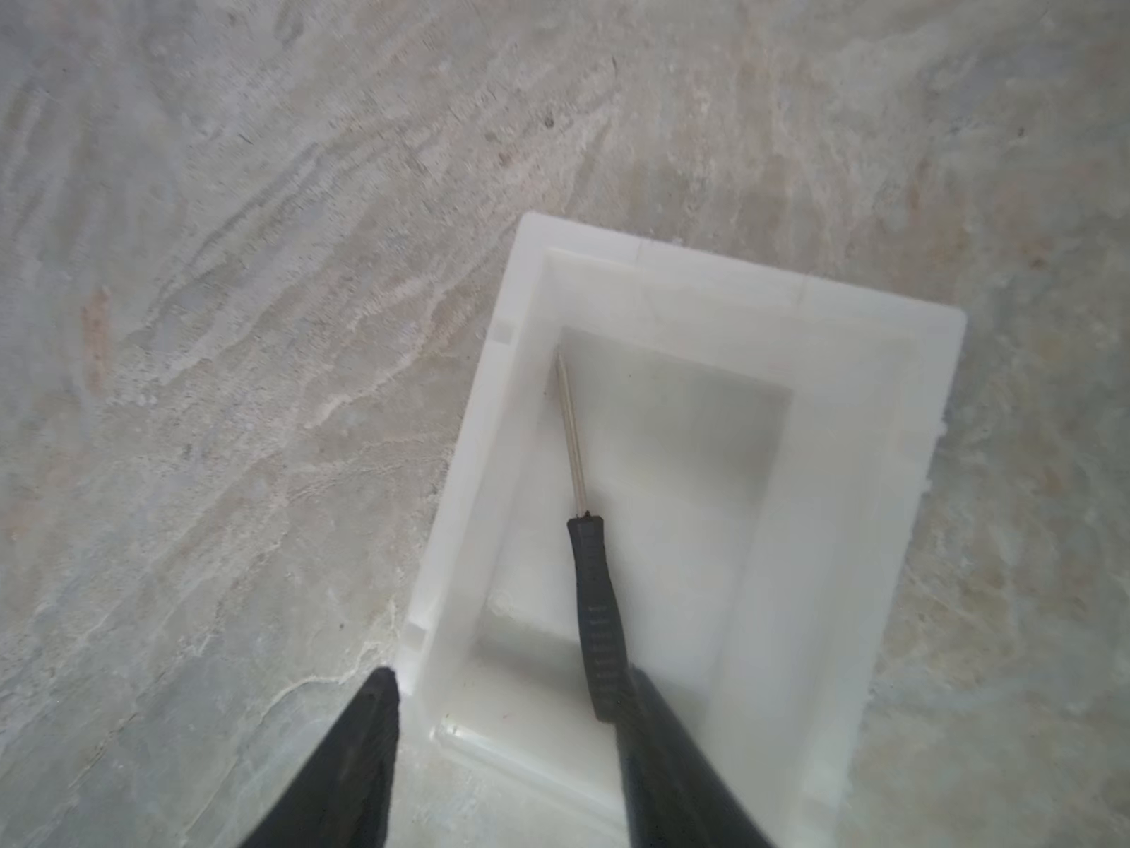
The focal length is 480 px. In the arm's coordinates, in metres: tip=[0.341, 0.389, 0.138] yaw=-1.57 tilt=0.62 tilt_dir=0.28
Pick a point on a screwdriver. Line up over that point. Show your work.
Screwdriver: pixel (597, 617)
Going straight down, the gripper lands at: (567, 577)
Gap right in the picture: about 0.013 m
Gap up in the picture: about -0.011 m
Picture right, in the arm's axes = (cos(yaw), sin(yaw)) = (cos(-1.57), sin(-1.57)) = (0.001, -1.000)
Picture up, in the arm's axes = (-sin(yaw), cos(yaw)) = (1.000, 0.001)
Move = gap right * picture right + gap up * picture up = 0.013 * (0.001, -1.000) + (-0.011) * (1.000, 0.001) = (-0.011, -0.013) m
New position = tip + move = (0.341, 0.389) + (-0.011, -0.013) = (0.330, 0.376) m
Length of the move = sqrt((-0.011)^2 + (-0.013)^2) = 0.017 m
Lined up to begin with (within 0.02 m)? 0.017 < 0.02, so yes
